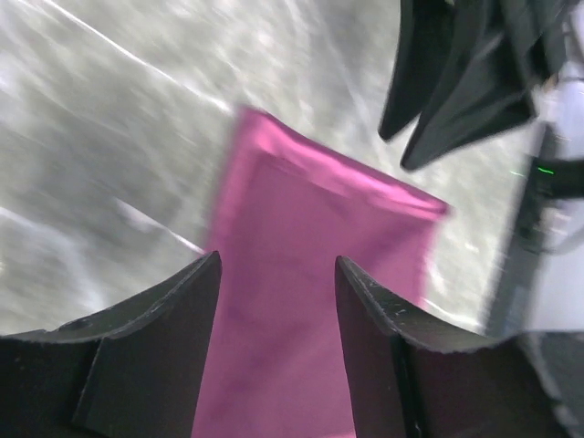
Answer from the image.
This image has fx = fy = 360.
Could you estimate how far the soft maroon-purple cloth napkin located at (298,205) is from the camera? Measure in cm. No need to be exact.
28 cm.
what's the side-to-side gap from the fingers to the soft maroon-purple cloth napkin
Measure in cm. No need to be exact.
Right: 1 cm.
